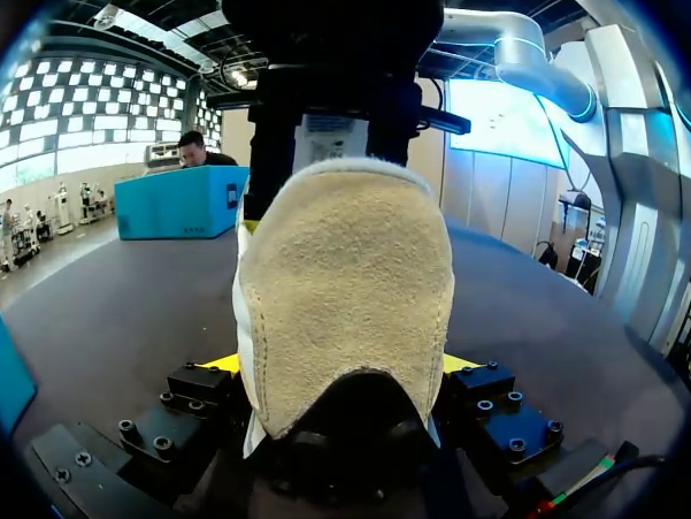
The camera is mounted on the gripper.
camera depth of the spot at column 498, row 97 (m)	1.328
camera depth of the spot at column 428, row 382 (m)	0.069
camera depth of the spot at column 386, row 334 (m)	0.066
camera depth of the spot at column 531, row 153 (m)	1.316
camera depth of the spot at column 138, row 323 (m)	0.158
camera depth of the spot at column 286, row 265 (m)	0.066
